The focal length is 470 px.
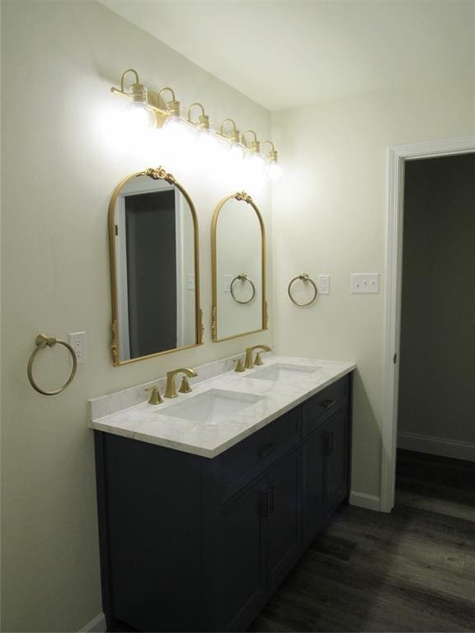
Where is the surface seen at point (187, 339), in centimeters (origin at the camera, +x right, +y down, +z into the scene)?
(-24, 11, 228)

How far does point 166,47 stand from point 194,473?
5.92 feet

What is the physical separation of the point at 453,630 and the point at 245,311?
1.74 meters

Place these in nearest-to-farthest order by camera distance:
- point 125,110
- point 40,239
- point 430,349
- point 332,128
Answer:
point 40,239 < point 125,110 < point 332,128 < point 430,349

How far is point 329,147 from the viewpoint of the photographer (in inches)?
109

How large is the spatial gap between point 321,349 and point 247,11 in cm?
182

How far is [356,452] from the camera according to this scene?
2.81 meters

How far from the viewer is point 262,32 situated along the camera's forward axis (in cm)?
196

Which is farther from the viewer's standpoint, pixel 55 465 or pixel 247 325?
pixel 247 325

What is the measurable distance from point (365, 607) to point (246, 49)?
8.14 ft

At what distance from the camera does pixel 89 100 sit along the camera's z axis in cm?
172

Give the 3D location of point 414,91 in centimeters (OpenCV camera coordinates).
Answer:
(95, -120, 250)

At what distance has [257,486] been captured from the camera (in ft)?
5.82

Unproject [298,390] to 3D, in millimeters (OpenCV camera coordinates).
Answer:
(285, 342, 2162)

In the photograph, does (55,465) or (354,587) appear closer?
(55,465)

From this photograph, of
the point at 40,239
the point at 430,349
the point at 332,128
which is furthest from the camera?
the point at 430,349

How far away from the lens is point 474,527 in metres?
2.54

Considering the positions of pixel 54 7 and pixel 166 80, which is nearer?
pixel 54 7

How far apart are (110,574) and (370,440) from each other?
1627 mm

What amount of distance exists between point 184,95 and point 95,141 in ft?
2.15

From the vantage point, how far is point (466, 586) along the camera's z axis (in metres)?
2.08

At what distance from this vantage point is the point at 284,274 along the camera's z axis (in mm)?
2986

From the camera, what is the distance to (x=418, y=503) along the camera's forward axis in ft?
9.25
